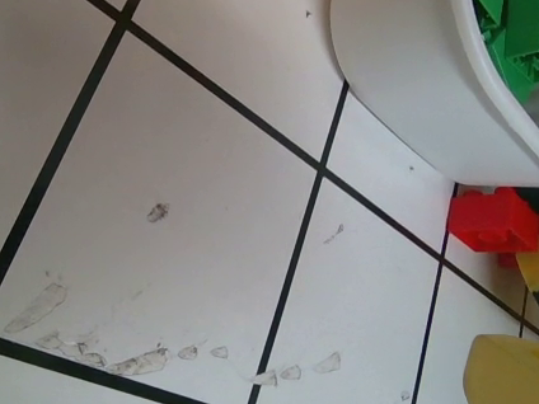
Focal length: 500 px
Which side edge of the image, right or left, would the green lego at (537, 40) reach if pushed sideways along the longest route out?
left
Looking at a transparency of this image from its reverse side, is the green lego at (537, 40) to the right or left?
left
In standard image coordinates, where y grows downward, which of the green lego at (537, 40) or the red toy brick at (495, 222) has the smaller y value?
the green lego
